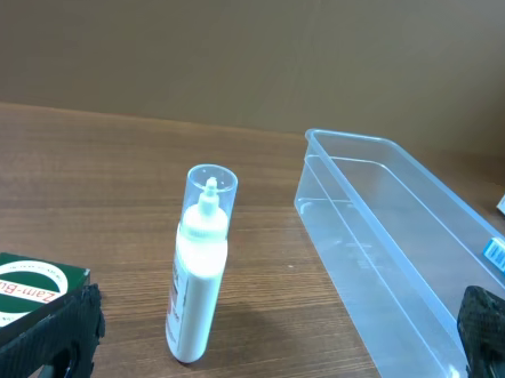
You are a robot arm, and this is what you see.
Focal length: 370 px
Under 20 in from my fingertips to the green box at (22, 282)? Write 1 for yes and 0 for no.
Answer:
1
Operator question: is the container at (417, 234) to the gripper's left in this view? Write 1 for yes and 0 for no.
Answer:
0
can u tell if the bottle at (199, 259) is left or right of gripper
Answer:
Left.
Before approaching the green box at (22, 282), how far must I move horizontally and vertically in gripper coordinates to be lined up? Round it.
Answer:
Left: 7 in / down: 4 in.
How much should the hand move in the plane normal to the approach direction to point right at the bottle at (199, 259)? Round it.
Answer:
Left: 2 in / down: 3 in.
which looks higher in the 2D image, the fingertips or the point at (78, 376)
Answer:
The fingertips.
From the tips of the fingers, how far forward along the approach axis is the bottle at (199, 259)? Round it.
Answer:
4 in.
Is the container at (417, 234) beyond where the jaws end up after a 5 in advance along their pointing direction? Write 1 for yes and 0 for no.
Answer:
1
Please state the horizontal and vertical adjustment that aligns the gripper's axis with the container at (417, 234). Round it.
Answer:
Right: 6 in / down: 7 in.
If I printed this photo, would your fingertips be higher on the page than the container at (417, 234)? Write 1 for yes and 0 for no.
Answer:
0.
